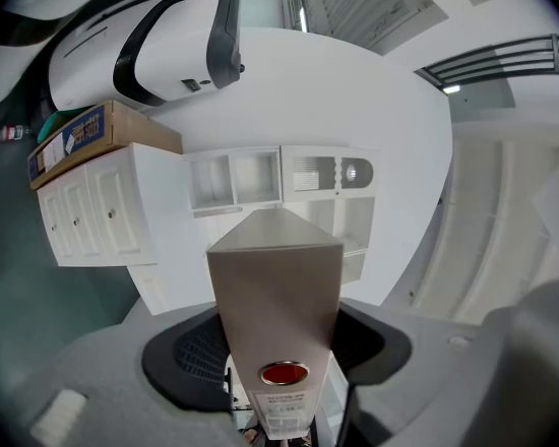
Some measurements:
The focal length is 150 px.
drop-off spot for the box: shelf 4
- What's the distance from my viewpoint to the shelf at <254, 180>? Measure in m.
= 1.034
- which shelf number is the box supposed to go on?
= it's supposed to go on shelf 4.
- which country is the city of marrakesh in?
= marrakesh is in morocco.
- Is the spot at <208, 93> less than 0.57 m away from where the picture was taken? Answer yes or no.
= no
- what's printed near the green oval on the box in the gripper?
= the oval is red, not green
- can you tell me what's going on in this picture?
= a gripper with dark fingers is holding a pale box with a red oval on it, in a room with white shelving, a white cabinet and a cardboard box, all seen sideways through a wide lens.
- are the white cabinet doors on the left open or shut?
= they're shut
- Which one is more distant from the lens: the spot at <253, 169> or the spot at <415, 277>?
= spot at <415, 277>
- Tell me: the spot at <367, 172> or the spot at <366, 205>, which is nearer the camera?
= spot at <367, 172>
